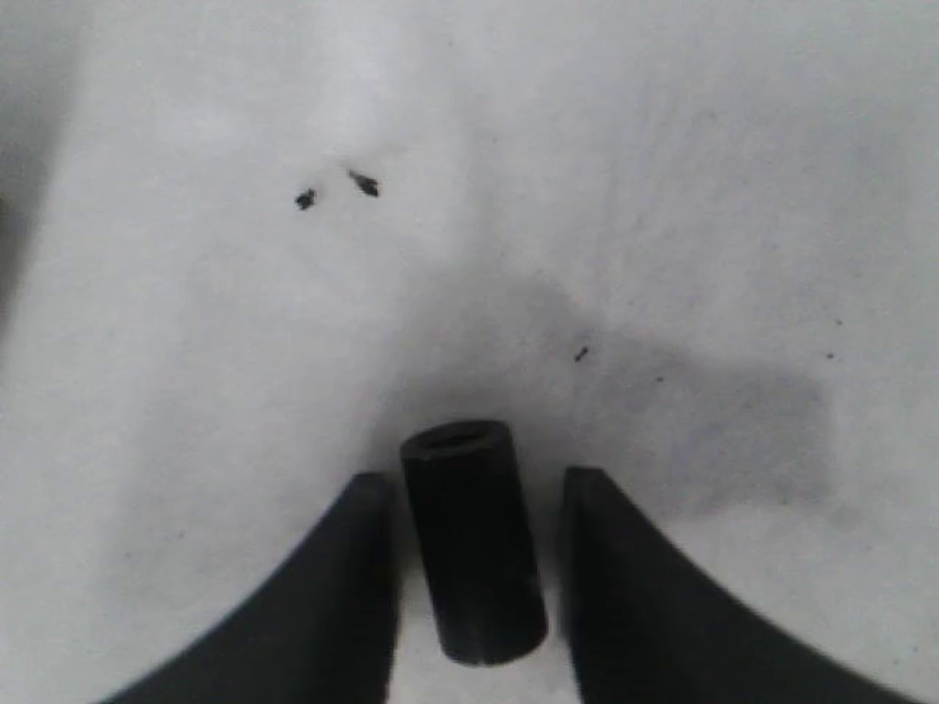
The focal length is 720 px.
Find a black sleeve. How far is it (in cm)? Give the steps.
Pixel: (473, 563)
Opposite edges: (451, 422), (499, 664)
Apparent size = √((499 - 451)² + (664 - 422)²) = 247 px
Real size ≈ 3.6 cm
Distance = focal length · real size / apparent size = 720 · 3.6 / 247 = 10.5 cm
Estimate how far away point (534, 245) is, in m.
0.12
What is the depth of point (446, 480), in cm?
10.5
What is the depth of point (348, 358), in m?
0.12
